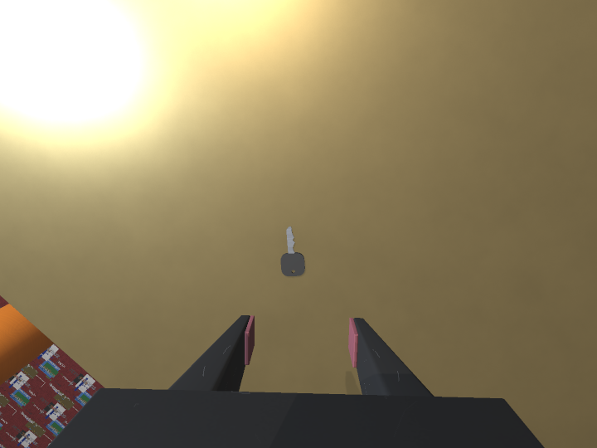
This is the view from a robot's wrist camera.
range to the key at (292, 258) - 0.42m
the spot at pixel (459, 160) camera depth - 0.39m
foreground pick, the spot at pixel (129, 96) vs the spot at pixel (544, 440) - The spot at pixel (129, 96)
